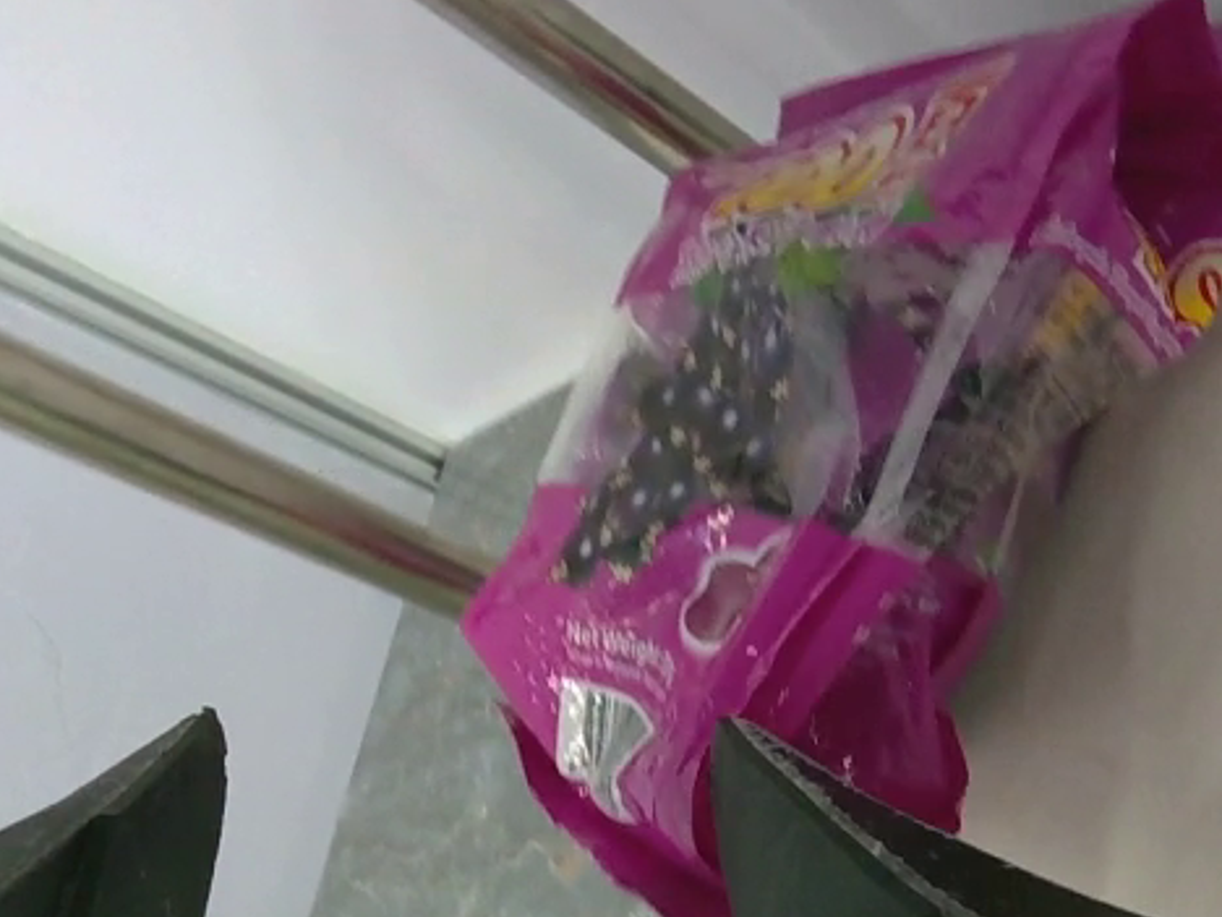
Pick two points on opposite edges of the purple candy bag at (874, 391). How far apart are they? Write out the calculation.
Physical span ≈ 17.7 cm
Opposite edges: (612, 870), (1073, 30)
Span in pixels = √((1073 − 612)² + (870 − 30)²) = 958 px
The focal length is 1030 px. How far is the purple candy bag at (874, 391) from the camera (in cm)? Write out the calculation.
Distance = focal length × physical span / span in pixels = 1030 × 17.7 / 958 = 19.0 cm
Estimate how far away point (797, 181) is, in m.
0.21
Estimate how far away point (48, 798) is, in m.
0.62
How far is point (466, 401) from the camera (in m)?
0.69
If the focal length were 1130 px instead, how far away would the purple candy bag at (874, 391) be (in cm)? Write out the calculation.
Distance = focal length × physical span / span in pixels = 1130 × 17.7 / 958 = 20.9 cm
